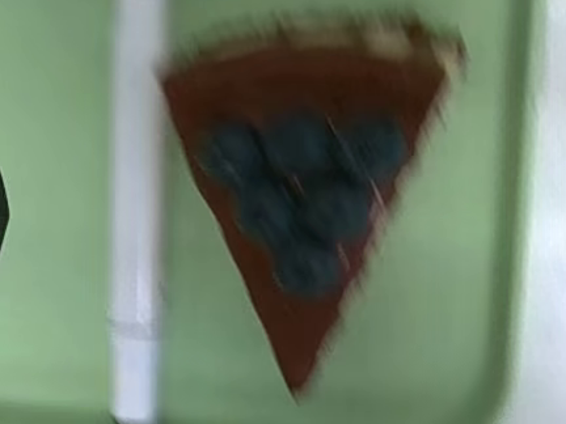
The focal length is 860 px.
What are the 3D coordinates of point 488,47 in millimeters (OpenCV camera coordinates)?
(54, -43, 230)

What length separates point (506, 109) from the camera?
0.234 meters

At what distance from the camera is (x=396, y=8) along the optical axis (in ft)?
0.759

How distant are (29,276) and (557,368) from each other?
0.530ft

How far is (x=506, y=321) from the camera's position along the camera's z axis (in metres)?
0.248

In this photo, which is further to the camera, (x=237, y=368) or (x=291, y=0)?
(x=237, y=368)

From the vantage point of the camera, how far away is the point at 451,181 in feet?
0.786

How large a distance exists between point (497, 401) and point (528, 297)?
0.109 feet

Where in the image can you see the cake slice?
[305,176]

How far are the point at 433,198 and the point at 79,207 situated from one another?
4.12 inches

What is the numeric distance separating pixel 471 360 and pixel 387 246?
4.2 centimetres

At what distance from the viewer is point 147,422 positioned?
260 millimetres

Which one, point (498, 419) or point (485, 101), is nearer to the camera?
point (485, 101)

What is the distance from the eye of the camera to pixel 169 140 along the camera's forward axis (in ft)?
0.811

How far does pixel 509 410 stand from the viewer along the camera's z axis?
0.832 feet

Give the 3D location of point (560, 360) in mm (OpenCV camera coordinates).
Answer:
(80, 43, 248)

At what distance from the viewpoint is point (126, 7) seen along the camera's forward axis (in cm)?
22.9
